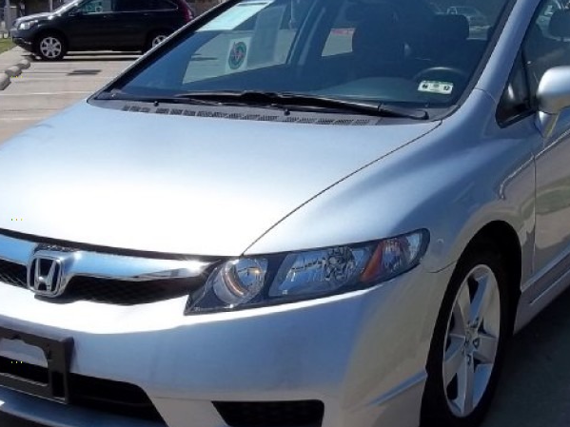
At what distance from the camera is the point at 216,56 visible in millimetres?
4338

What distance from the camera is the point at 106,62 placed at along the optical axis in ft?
75.6

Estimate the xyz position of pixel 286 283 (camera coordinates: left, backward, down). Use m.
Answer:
(-0.01, -2.60, 0.20)

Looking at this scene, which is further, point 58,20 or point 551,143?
point 58,20

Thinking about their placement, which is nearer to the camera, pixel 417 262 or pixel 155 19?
pixel 417 262

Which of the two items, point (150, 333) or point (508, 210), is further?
point (508, 210)

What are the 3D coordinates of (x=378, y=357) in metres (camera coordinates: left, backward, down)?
(-0.26, -2.62, 0.40)

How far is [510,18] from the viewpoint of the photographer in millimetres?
3767

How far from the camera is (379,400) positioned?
8.77 ft

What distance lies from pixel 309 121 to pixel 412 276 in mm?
893

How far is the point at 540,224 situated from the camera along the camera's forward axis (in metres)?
3.59

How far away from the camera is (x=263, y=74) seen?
4.01 metres

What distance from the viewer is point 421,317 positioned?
2.76m

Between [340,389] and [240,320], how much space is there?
332 millimetres

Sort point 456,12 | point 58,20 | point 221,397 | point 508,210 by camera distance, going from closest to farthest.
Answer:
point 221,397, point 508,210, point 456,12, point 58,20

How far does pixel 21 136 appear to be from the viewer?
12.2ft

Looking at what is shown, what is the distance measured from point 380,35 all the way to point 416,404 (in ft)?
5.58

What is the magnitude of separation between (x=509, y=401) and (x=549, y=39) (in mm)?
1561

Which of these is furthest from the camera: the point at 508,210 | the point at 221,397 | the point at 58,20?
the point at 58,20

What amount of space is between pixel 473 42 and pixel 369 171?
1.08 meters

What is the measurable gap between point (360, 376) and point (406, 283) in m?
0.31

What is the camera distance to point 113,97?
13.4 ft

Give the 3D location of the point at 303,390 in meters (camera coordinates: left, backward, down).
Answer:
(-0.05, -2.56, 0.48)
